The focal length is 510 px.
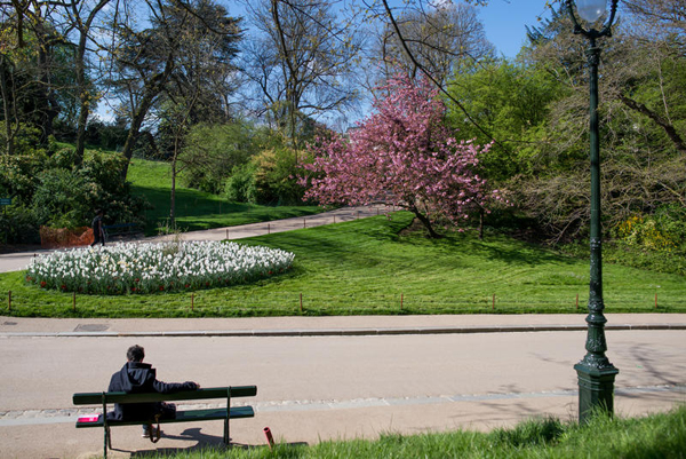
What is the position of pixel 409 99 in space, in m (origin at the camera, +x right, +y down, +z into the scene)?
(3.35, -6.54, 25.61)

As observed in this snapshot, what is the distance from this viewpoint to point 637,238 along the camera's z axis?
2364cm

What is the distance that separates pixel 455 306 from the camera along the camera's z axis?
1409 centimetres

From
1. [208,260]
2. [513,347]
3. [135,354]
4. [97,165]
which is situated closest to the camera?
[135,354]

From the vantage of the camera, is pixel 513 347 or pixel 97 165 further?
pixel 97 165

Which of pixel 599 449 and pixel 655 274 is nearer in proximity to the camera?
pixel 599 449

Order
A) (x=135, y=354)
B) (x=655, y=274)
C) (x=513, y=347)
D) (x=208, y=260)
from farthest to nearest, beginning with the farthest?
(x=655, y=274), (x=208, y=260), (x=513, y=347), (x=135, y=354)

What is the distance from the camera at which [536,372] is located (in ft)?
29.6

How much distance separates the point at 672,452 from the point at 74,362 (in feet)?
28.8

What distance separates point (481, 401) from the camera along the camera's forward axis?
24.7ft

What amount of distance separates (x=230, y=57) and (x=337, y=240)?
75.9 ft

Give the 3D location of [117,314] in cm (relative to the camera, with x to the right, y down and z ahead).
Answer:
(-544, 204, 1230)

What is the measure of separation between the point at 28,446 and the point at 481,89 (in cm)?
2540

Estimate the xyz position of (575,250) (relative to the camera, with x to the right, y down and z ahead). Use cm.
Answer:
(1136, 101, 2494)

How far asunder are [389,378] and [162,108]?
2891 cm

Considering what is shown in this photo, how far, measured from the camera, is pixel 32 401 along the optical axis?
708 cm

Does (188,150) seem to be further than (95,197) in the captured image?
Yes

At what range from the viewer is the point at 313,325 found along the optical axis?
469 inches

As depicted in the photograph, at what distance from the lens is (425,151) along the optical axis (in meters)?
25.0

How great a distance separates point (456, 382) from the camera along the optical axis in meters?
8.30

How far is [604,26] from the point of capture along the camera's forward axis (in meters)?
6.52

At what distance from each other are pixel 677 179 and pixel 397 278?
10.9m

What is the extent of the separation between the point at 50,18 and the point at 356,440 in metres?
8.64
